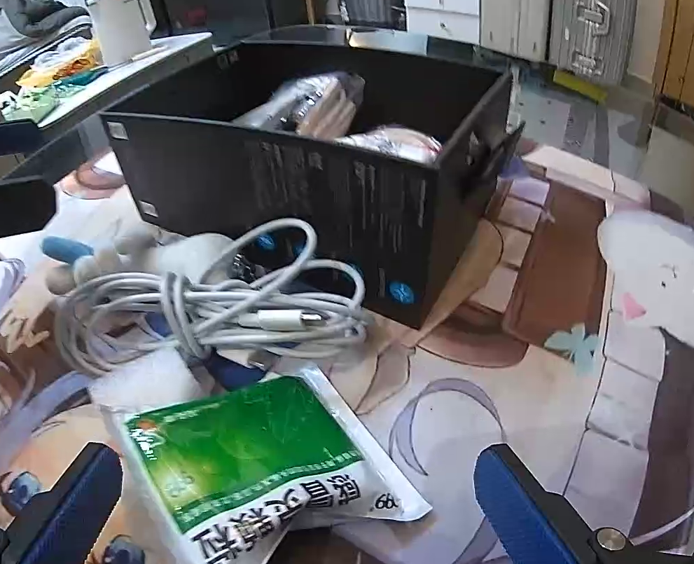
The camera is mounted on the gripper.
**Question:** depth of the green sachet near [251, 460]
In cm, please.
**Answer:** 10.8

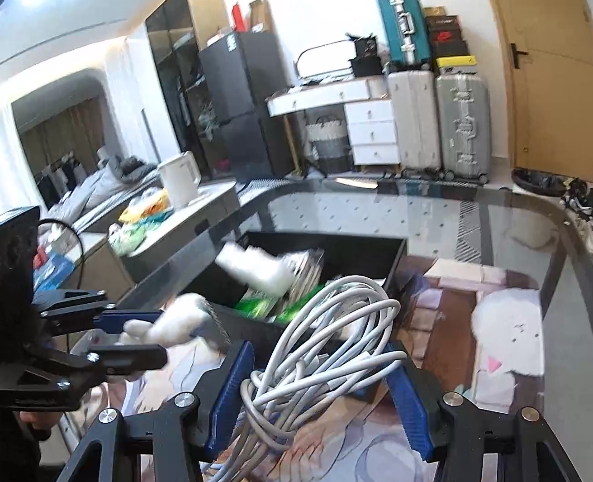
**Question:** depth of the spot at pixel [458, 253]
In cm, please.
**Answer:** 32.3

